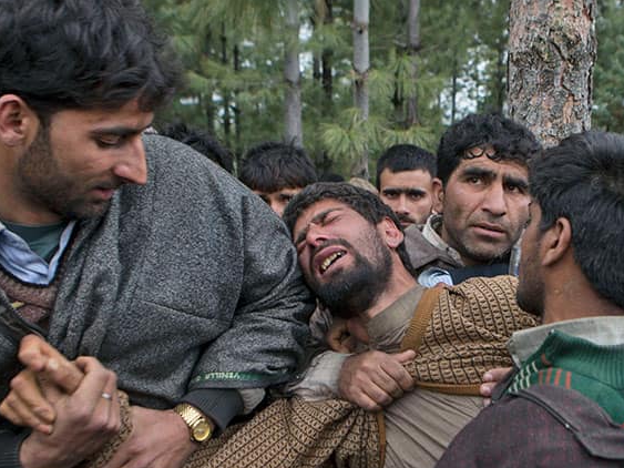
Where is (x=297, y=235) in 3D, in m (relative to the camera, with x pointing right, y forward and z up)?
(-0.05, 2.36, -0.01)

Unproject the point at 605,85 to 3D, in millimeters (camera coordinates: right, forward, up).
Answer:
(10316, 21748, 5214)

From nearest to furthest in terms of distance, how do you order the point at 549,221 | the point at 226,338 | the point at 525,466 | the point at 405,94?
the point at 525,466 < the point at 549,221 < the point at 226,338 < the point at 405,94

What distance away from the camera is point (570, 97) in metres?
2.94

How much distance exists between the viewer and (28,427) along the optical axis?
62.4 inches

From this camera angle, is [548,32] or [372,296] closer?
[372,296]

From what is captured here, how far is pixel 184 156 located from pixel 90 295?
501 mm

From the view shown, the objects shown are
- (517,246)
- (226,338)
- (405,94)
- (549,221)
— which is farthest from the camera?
(405,94)

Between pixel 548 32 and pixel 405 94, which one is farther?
pixel 405 94

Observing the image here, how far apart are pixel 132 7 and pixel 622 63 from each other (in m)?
24.2

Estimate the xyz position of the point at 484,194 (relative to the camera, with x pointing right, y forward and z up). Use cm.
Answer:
(76, 276, 17)

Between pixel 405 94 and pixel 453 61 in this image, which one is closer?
pixel 405 94

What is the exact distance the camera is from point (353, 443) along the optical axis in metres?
1.87

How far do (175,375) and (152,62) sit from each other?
0.82 m

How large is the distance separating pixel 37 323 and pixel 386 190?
118 inches

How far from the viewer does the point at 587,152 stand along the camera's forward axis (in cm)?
145

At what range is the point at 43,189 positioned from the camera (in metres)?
1.63

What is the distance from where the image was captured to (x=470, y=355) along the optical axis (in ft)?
5.89

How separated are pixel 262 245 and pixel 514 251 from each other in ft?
4.42

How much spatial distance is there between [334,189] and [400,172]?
6.62 ft

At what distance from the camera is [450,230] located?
2844mm

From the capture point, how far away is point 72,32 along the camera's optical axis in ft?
5.06

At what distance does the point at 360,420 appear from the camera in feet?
6.19
